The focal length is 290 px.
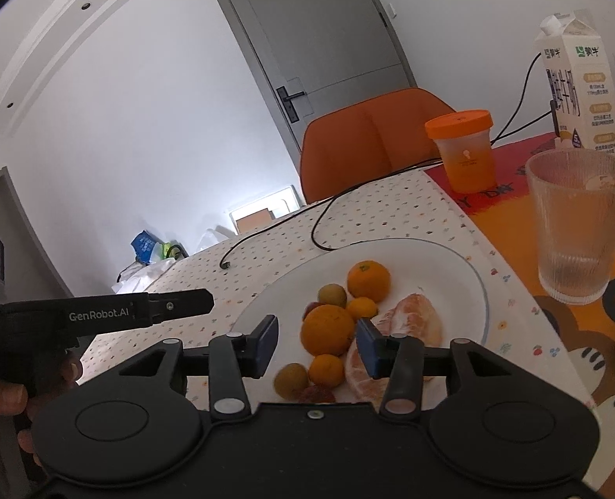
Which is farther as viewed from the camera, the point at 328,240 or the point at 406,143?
the point at 406,143

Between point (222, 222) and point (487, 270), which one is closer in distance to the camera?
point (487, 270)

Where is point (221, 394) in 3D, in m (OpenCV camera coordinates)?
(-0.021, 0.034, 0.061)

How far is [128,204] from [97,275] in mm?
858

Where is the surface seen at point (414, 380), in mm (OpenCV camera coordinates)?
(27, 34, 66)

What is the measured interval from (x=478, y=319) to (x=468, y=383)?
0.107 metres

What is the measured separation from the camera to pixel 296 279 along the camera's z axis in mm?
288

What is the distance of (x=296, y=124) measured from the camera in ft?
5.317

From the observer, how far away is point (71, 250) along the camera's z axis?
203.2 centimetres

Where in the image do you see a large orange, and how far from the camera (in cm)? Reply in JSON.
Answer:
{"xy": [327, 334], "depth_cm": 20.0}

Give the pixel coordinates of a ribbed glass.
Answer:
(573, 225)

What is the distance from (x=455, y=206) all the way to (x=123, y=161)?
2135mm

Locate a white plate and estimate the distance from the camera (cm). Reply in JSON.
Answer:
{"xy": [460, 276], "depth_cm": 18.9}

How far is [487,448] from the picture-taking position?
0.037 m

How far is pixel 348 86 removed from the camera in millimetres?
1507

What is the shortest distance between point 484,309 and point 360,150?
2.168ft

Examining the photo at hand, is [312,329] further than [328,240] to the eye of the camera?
No

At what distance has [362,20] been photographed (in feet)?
4.281

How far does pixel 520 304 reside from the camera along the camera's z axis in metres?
0.172

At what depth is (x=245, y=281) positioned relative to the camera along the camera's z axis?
41.4 cm
